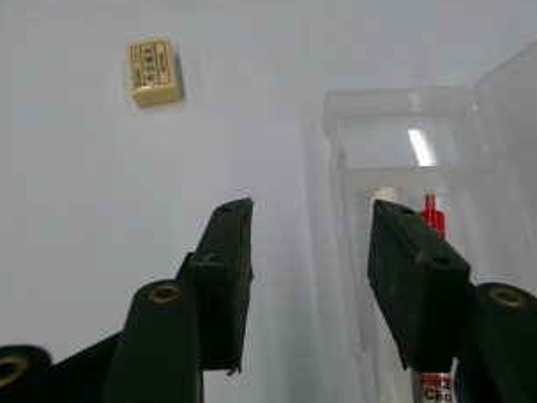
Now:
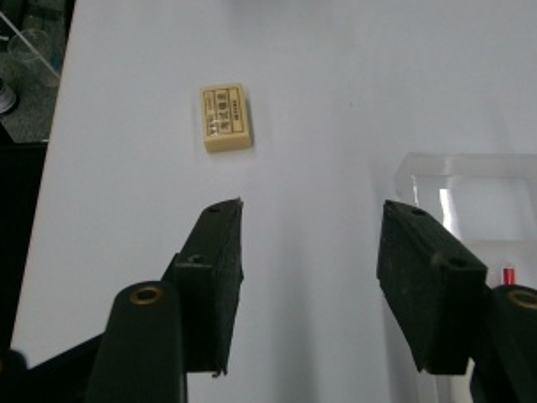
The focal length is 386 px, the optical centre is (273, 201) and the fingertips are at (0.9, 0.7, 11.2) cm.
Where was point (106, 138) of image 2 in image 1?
[36, 101]
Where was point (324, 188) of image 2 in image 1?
[253, 134]
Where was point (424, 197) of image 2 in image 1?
[350, 136]
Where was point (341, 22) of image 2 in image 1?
out of view
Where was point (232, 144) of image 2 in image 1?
[162, 97]
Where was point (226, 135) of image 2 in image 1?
[154, 86]
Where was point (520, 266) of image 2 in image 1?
[442, 193]
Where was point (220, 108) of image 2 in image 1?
[147, 62]
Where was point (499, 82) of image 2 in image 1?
[418, 22]
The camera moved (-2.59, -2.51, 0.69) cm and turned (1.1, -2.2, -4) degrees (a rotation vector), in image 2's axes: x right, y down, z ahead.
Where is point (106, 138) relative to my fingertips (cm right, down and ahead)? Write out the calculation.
In image 1: (36, 101)
Lens distortion: small
Without the rotation = (36, 101) rotated by (-1.1, 2.2, 4) degrees = (64, 96)
Shift in x = 64 - 106 = -42 px
Pixels from centre = 64 - 273 = -209 px
Depth = (focal length * move right - pixels from centre * move ahead) / shift = (386 * (-2.59) - (-209) * 0.69) / (-42) = (-999.74 - (-144.21)) / (-42) = -855.53 / (-42) = 20.4 cm
Right of the camera = (x - centre x) * depth / focal length = (106 - 273) * 20.4 / 386 = -8.8 cm
Down from the camera = (y - centre y) * depth / focal length = (138 - 201) * 20.4 / 386 = -3.3 cm
From the fingertips = (right, down, depth) - fingertips = (-8.8, -3.3, 20.4) - (0.9, 0.7, 11.2) = (-9.7, -4.0, 9.2) cm
Between the fingers? no
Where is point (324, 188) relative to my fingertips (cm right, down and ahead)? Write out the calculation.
In image 1: (253, 134)
Lens distortion: small
Without the rotation = (253, 134) rotated by (-1.1, 2.2, 4) degrees = (272, 141)
Shift in x = 272 - 324 = -52 px
Pixels from centre = 272 - 273 = -1 px
Depth = (focal length * move right - pixels from centre * move ahead) / shift = (386 * (-2.59) - (-1) * 0.69) / (-52) = (-999.74 - (-0.69)) / (-52) = -999.05 / (-52) = 19.2 cm
Right of the camera = (x - centre x) * depth / focal length = (324 - 273) * 19.2 / 386 = 2.5 cm
Down from the camera = (y - centre y) * depth / focal length = (188 - 201) * 19.2 / 386 = -0.6 cm
From the fingertips = (right, down, depth) - fingertips = (2.5, -0.6, 19.2) - (0.9, 0.7, 11.2) = (1.6, -1.3, 8.0) cm
Between the fingers? no
